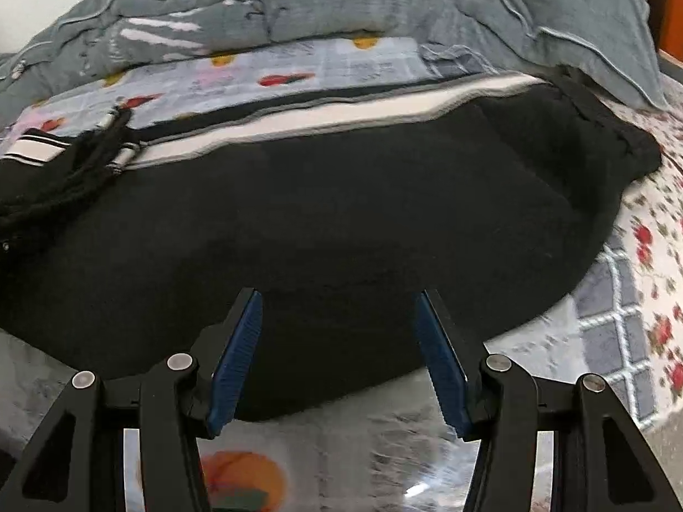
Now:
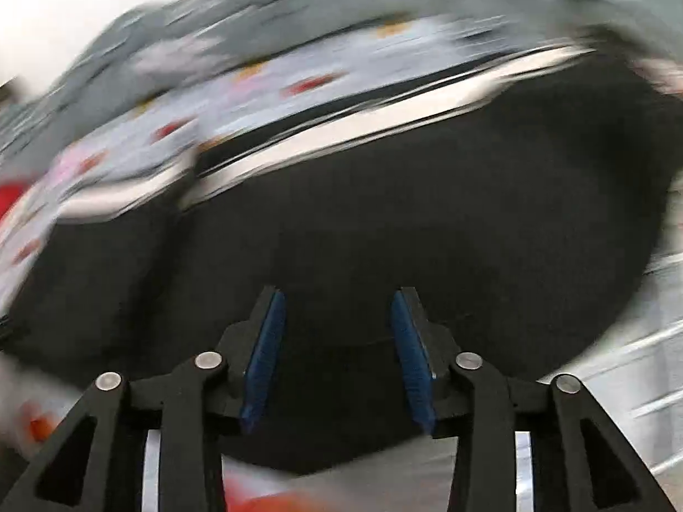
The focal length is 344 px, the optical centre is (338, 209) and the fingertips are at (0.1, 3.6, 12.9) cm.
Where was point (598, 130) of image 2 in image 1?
[556, 146]
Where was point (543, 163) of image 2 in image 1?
[500, 167]
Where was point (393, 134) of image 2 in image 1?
[364, 127]
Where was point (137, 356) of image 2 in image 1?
[86, 314]
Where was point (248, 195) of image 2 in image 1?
[217, 167]
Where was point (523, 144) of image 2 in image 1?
[484, 150]
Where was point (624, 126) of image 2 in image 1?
[581, 143]
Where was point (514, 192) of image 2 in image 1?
[470, 190]
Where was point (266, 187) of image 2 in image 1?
[236, 161]
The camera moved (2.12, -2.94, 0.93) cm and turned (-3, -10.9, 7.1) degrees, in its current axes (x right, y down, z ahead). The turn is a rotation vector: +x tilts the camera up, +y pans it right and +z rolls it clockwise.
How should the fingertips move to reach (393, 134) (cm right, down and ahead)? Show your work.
In image 1: (364, 127)
Lens distortion: small
Without the rotation = (364, 127) rotated by (3, 10.9, -7.1) degrees = (420, 98)
Disparity in y = 98 - 134 = -36 px
Pixels from centre = 98 - 209 = -111 px
Depth = (focal length * move down - pixels from centre * move ahead) / disparity = (344 * (-2.94) - (-111) * 0.93) / (-36) = (-1011.36 - (-103.23)) / (-36) = -908.13 / (-36) = 25.2 cm
Right of the camera = (x - centre x) * depth / focal length = (393 - 338) * 25.2 / 344 = 4.0 cm
Down from the camera = (y - centre y) * depth / focal length = (134 - 209) * 25.2 / 344 = -5.5 cm
From the fingertips = (right, down, depth) - fingertips = (4.0, -5.5, 25.2) - (0.1, 3.6, 12.9) = (3.9, -9.1, 12.3) cm
Between the fingers? no
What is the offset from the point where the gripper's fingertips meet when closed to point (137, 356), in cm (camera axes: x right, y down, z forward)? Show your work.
In image 1: (86, 314)
Lens distortion: too large to triangulate
Depth by eye: about 19.3 cm
Right of the camera: about -14.0 cm
Down from the camera: about 10.3 cm
From the fingertips = (right, down, depth) - fingertips = (-14.0, 10.3, 19.3) - (0.1, 3.6, 12.9) = (-14.1, 6.7, 6.4) cm
Between the fingers? no
